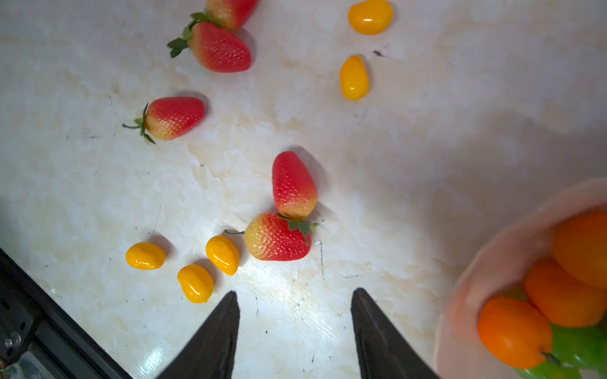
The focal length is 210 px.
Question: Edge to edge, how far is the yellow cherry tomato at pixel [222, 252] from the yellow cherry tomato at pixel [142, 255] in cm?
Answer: 5.2

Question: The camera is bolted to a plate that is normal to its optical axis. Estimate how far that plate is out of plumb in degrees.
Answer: 83

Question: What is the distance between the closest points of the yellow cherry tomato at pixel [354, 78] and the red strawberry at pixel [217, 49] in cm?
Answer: 8.8

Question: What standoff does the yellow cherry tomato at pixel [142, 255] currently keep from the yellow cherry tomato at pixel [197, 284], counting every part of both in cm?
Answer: 2.1

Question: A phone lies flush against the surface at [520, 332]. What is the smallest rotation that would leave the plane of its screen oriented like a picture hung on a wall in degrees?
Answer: 69

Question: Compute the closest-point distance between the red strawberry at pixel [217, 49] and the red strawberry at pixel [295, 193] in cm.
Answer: 8.7

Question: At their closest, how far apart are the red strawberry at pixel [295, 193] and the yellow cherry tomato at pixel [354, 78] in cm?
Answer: 6.7

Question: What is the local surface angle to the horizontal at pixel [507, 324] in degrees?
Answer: 42

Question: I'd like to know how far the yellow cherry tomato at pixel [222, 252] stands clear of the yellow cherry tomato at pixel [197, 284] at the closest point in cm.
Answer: 1.9

